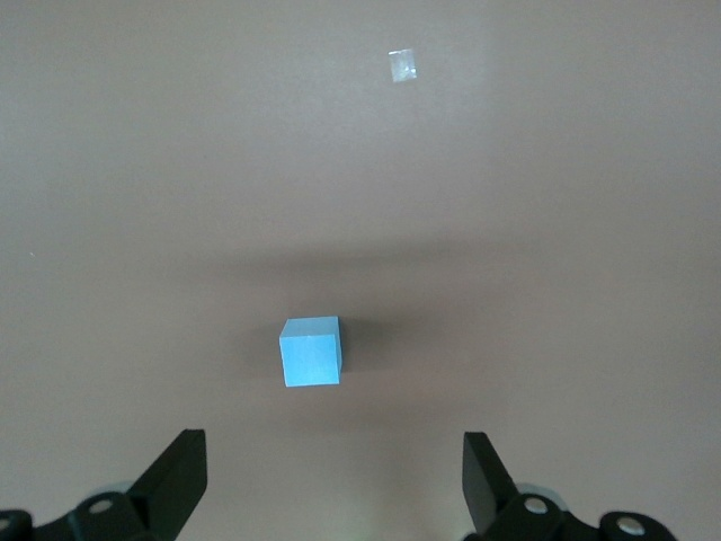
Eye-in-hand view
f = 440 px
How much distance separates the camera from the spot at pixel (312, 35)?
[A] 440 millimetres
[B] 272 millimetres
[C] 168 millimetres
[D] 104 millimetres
A
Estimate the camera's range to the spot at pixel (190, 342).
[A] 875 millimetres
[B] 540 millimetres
B
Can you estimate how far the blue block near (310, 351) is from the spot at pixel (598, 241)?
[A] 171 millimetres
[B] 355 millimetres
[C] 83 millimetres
B
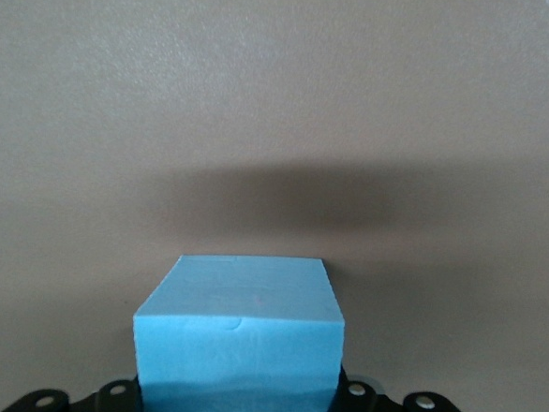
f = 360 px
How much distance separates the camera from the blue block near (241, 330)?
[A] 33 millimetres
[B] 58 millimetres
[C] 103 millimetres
C
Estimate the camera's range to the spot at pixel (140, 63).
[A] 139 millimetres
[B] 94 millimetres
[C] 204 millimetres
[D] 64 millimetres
A
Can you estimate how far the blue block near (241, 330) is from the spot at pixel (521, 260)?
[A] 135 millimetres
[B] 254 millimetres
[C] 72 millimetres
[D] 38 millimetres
A
